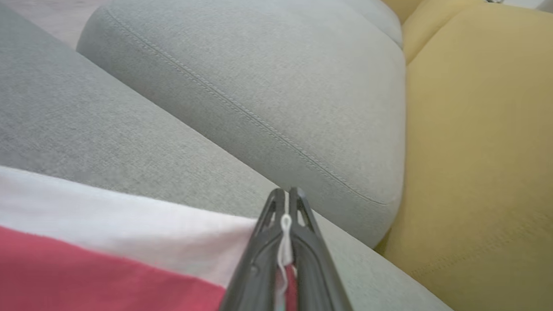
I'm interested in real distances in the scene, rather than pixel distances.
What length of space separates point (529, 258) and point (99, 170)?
416mm

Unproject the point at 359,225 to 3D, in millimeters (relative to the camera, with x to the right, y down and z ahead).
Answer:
(118, 99, 341)

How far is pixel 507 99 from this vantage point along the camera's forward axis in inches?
14.93

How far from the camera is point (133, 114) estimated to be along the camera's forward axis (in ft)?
0.663

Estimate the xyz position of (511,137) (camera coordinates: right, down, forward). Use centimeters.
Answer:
(32.2, -2.6, 32.3)

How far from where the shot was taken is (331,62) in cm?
50.5

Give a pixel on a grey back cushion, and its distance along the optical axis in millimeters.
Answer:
[262, 75], 368 millimeters

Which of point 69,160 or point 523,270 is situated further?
point 523,270

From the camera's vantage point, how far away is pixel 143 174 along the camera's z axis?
0.539 feet

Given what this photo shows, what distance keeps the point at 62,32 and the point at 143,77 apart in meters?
0.721

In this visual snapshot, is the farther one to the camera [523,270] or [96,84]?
[523,270]

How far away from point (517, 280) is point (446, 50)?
0.775 metres

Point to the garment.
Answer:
(62, 266)

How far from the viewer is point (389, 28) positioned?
140.2cm

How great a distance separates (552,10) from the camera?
97.6 cm

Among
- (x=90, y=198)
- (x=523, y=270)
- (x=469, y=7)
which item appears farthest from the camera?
(x=469, y=7)

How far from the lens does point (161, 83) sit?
340 millimetres

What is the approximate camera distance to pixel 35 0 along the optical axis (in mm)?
830

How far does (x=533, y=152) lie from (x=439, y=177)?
5.19 inches

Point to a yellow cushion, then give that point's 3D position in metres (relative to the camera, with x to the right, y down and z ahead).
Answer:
[503,151], at (0.309, -0.006, 0.322)
